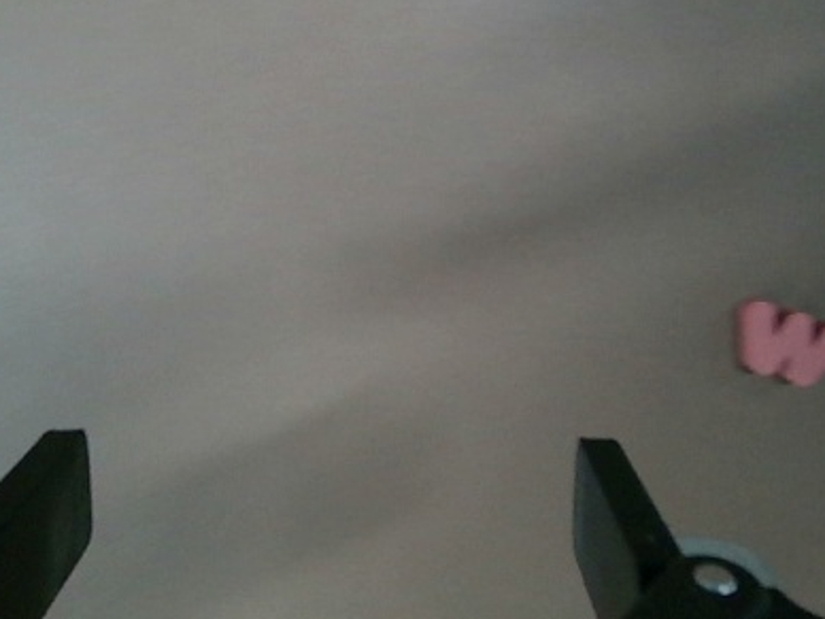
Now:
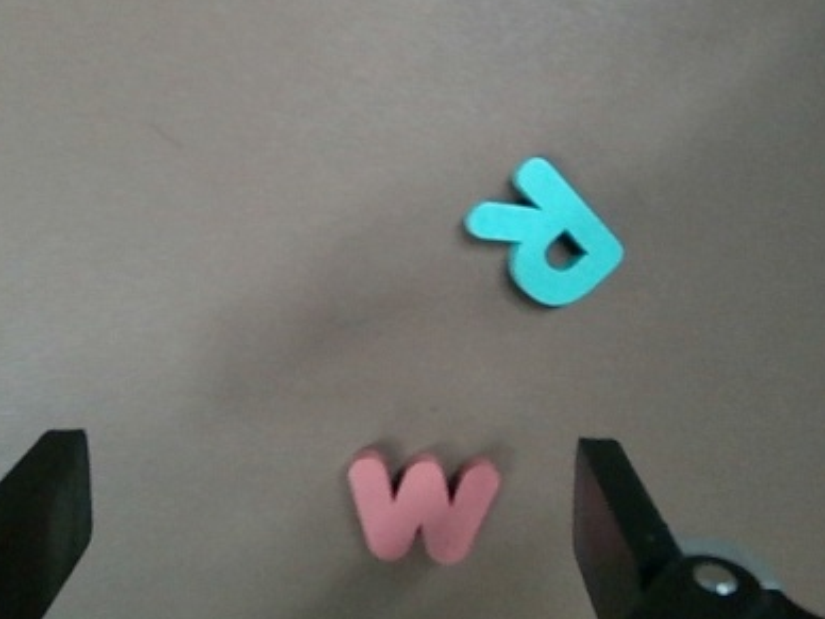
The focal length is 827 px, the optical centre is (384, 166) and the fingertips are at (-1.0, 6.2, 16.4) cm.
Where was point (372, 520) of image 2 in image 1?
[754, 344]
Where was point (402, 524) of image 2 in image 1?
[775, 351]
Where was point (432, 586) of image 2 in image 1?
[790, 398]
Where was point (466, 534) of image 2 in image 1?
[819, 369]
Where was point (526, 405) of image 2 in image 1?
out of view
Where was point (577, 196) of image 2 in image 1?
out of view
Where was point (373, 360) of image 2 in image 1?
[772, 236]
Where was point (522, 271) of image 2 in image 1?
out of view
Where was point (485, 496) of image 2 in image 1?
out of view
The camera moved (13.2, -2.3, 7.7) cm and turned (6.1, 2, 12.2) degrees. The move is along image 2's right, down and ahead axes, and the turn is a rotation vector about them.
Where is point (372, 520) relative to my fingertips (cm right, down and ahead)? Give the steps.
Match in image 1: (754, 344)
Lens distortion: small
Without the rotation = (754, 344) rotated by (-6.1, -2, -12.2) degrees = (767, 353)
Disparity in x = 767 − 372 = 395 px
Pixels from centre = 767 − 384 = 383 px
Depth = (focal length × move right − pixels from centre × move ahead) / disparity = (827 × 13.2 − 383 × 7.7) / 395 = (10916.4 − 2949.1) / 395 = 7967.3 / 395 = 20.2 cm
Right of the camera = (x − centre x) × depth / focal length = (372 − 384) × 20.2 / 827 = -0.3 cm
Down from the camera = (y − centre y) × depth / focal length = (520 − 166) × 20.2 / 827 = 8.6 cm
Offset = (right, down, depth) − fingertips = (-0.3, 8.6, 20.2) − (-1.0, 6.2, 16.4) = (0.7, 2.4, 3.8) cm
Would the fingertips close on that exact spot? no
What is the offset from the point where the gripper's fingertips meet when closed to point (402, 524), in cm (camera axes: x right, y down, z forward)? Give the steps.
Match in image 1: (775, 351)
Lens distortion: small
Without the rotation = (775, 351) rotated by (-6.1, -2, -12.2) degrees = (789, 356)
Disparity in x = 789 − 402 = 387 px
Pixels from centre = 789 − 384 = 405 px
Depth = (focal length × move right − pixels from centre × move ahead) / disparity = (827 × 13.2 − 405 × 7.7) / 387 = (10916.4 − 3118.5) / 387 = 7797.9 / 387 = 20.1 cm
Right of the camera = (x − centre x) × depth / focal length = (402 − 384) × 20.1 / 827 = 0.4 cm
Down from the camera = (y − centre y) × depth / focal length = (524 − 166) × 20.1 / 827 = 8.7 cm
Offset = (right, down, depth) − fingertips = (0.4, 8.7, 20.1) − (-1.0, 6.2, 16.4) = (1.4, 2.5, 3.7) cm
Would the fingertips close on that exact spot? no
